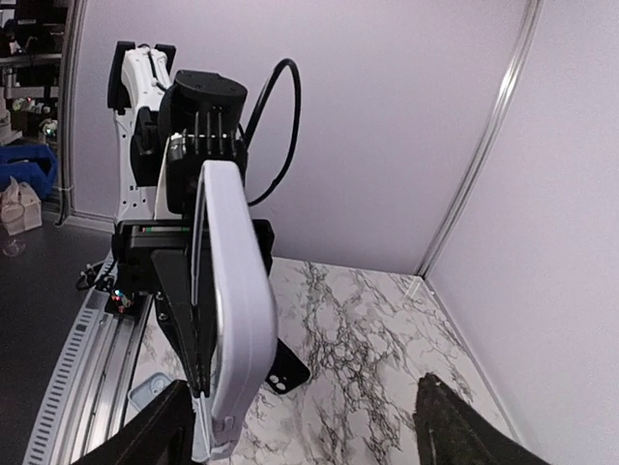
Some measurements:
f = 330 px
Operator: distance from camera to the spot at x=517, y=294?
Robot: About 63.2 centimeters.
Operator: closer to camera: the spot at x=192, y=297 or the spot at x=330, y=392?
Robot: The spot at x=192, y=297.
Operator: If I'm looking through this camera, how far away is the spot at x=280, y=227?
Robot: About 85.7 centimeters.
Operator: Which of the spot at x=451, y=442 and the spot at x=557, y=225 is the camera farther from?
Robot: The spot at x=557, y=225.
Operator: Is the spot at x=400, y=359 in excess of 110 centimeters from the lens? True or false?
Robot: False.
